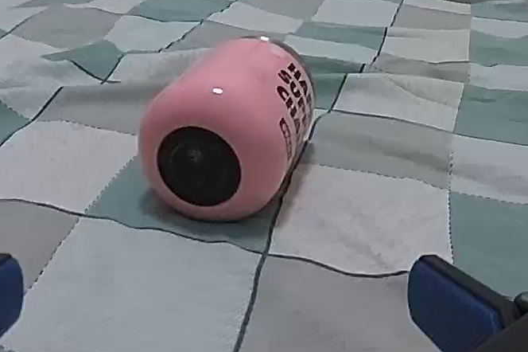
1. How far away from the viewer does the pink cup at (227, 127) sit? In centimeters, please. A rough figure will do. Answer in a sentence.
The pink cup at (227, 127) sits 28 centimeters from the camera.
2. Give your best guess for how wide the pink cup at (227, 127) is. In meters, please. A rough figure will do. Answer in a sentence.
The estimated width of the pink cup at (227, 127) is 0.08 meters.
